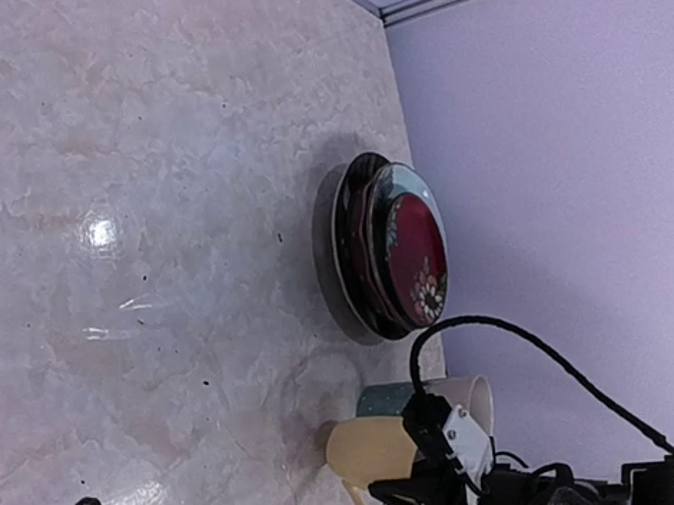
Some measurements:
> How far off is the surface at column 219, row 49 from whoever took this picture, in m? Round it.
About 0.45 m
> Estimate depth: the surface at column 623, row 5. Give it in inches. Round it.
About 26 in
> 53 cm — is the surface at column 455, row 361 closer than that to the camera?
No
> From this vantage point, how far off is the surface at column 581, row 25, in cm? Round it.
About 71 cm
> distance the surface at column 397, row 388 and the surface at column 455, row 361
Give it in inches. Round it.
About 14 in
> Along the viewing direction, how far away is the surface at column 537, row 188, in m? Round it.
About 0.78 m
